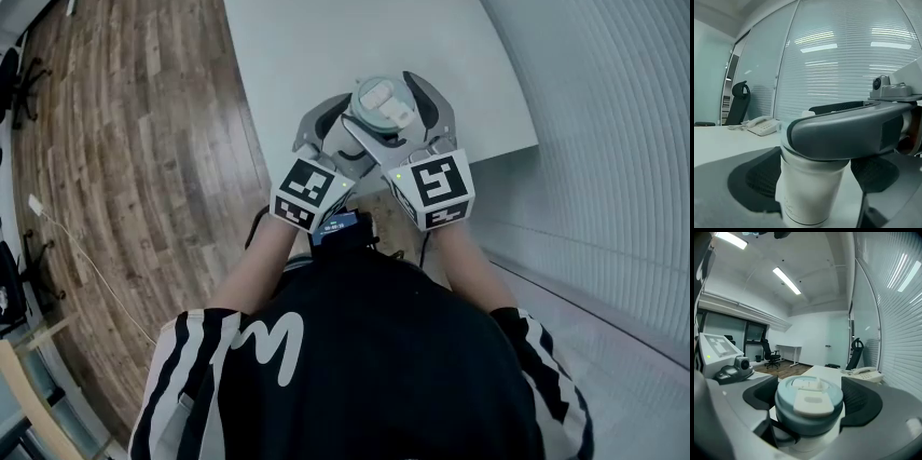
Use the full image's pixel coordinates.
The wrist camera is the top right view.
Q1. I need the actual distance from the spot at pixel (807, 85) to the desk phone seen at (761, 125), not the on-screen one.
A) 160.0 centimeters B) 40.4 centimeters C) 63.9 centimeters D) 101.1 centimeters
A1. B

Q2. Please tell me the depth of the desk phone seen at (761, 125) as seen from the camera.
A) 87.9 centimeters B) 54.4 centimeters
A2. B

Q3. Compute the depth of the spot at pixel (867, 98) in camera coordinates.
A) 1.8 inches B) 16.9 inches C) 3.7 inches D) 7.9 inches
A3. B

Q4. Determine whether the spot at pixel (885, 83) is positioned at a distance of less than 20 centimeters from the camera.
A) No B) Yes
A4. B

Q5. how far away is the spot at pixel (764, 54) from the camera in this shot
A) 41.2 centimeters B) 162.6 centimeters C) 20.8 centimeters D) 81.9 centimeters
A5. D

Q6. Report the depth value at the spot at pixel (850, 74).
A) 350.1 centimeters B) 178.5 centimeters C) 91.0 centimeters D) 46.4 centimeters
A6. D

